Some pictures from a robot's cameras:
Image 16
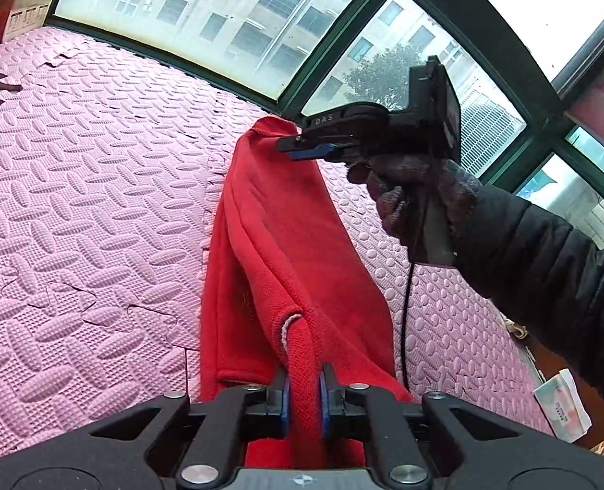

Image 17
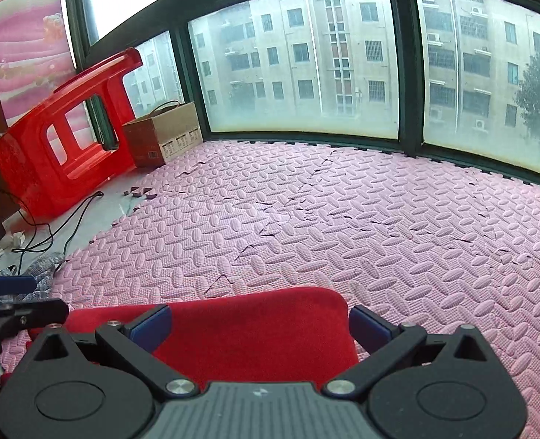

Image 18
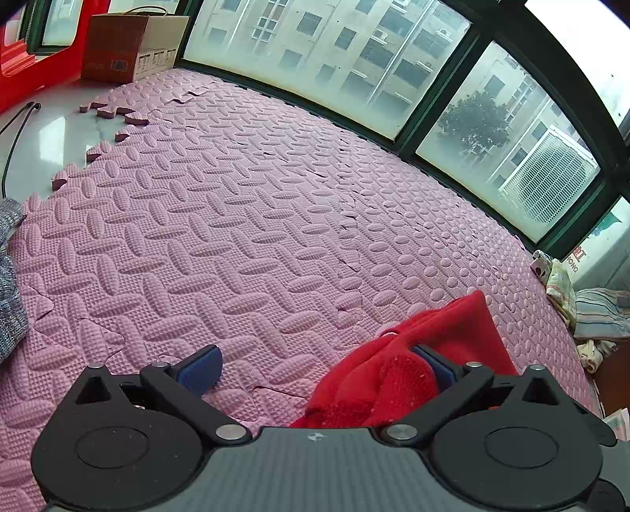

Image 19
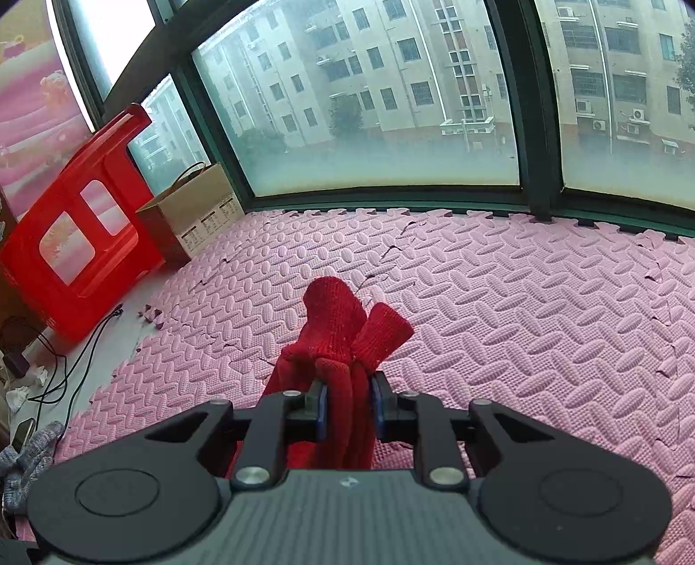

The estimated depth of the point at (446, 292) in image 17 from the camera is 0.223 metres.
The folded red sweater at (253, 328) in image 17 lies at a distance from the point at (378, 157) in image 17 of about 0.472 metres.
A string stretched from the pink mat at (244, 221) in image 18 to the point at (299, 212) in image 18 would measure 0.065 metres.
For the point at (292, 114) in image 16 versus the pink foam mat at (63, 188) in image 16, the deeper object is the point at (292, 114) in image 16.
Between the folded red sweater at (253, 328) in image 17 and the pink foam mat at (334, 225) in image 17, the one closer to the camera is the folded red sweater.
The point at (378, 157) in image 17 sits 0.522 metres from the camera.
